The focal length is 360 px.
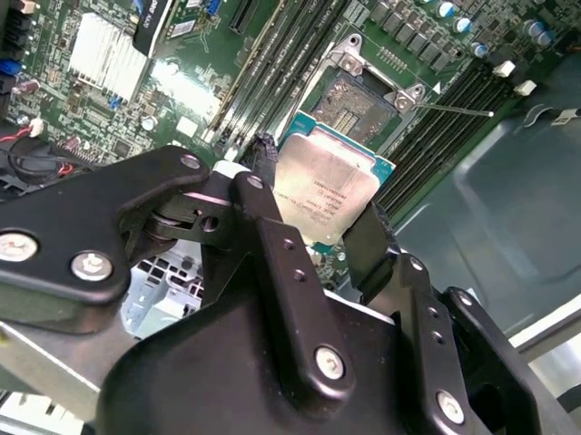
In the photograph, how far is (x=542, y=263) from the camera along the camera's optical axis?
0.177 m

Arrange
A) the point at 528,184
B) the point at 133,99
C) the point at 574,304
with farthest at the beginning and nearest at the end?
the point at 133,99, the point at 528,184, the point at 574,304

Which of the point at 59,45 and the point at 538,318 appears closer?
the point at 538,318

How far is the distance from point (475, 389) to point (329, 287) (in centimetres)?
24.4

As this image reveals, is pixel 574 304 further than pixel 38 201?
Yes

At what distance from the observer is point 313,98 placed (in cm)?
25.3

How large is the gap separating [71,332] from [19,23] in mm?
262

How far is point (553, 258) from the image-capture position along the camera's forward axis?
6.84 inches

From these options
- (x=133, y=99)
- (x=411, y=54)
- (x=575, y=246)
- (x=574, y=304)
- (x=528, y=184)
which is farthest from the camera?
(x=133, y=99)

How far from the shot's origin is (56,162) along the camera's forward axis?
0.934 ft

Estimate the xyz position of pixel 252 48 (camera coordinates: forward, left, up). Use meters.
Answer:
(0.237, 0.024, 0.110)

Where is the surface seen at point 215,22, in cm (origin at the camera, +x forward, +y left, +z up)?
(23.1, 4.8, 12.5)

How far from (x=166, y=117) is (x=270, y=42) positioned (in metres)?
0.095

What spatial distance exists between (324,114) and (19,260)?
227 mm

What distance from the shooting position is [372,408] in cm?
6.8

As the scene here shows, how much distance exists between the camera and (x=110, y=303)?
0.061 meters

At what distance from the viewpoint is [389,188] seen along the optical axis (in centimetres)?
28.8

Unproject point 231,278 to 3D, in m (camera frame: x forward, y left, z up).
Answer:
(0.096, 0.015, -0.017)

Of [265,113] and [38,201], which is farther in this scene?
[265,113]

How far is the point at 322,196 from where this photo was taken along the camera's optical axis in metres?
0.150

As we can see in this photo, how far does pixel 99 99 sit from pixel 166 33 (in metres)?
0.118

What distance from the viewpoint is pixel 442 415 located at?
0.065 m

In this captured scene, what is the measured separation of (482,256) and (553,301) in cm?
5.9
